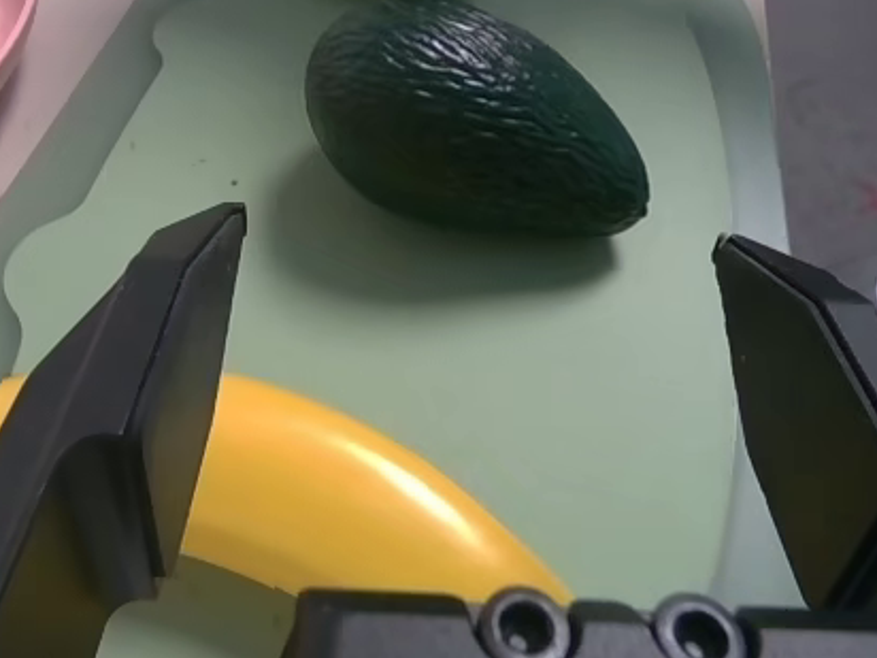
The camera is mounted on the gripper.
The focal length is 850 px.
Query: What is the camera-relative position of the dark green toy avocado, in cm, with the axes x forward, y left, z up?
Result: [21.5, -1.1, 2.3]
Query: From the gripper camera's point of view, where exactly is the curved yellow toy banana? Please answer with x, y, z in cm using the axes x forward, y left, z up.
Result: [15.6, 1.8, -5.5]
